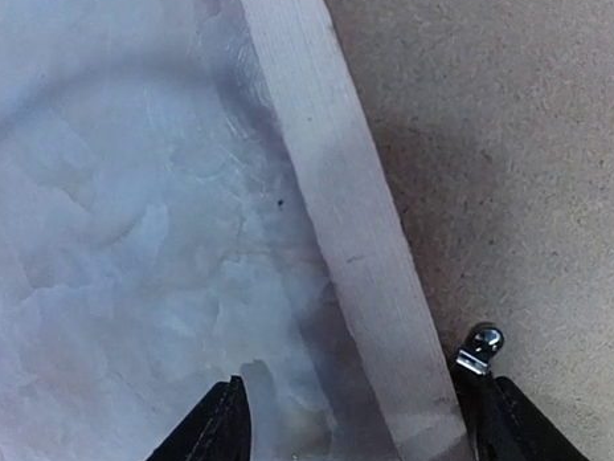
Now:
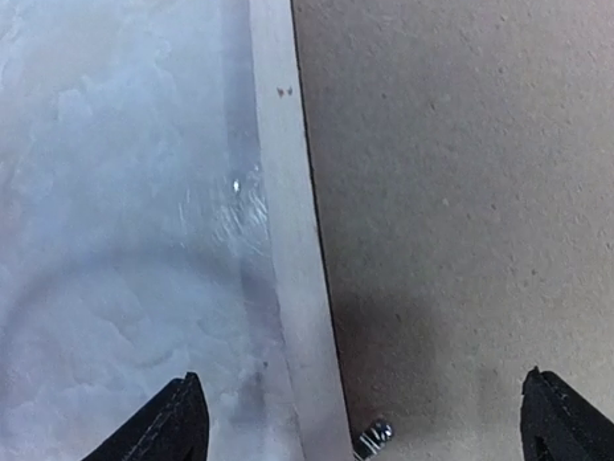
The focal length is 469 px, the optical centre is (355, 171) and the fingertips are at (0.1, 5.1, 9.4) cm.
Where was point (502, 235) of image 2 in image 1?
[611, 13]
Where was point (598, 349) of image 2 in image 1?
out of view
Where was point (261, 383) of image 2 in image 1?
[276, 233]
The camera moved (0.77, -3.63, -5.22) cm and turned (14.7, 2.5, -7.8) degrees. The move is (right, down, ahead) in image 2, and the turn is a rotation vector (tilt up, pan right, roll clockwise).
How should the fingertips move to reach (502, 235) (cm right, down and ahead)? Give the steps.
In image 1: (611, 13)
Lens distortion: too large to triangulate
Depth ≈ 15.5 cm
Right of the camera ≈ 5.0 cm
Down from the camera ≈ 2.2 cm
From the fingertips = (right, down, depth) − fingertips = (5.0, 2.2, 15.5) − (0.1, 5.1, 9.4) = (4.9, -2.9, 6.1) cm
Would the fingertips close on that exact spot? no
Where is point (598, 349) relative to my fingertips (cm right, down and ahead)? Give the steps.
In image 1: out of view, so can't triangulate
Depth ≈ 14.7 cm
Right of the camera ≈ 8.9 cm
Down from the camera ≈ 6.5 cm
From the fingertips = (right, down, depth) − fingertips = (8.9, 6.5, 14.7) − (0.1, 5.1, 9.4) = (8.8, 1.4, 5.3) cm
Would the fingertips close on that exact spot? no
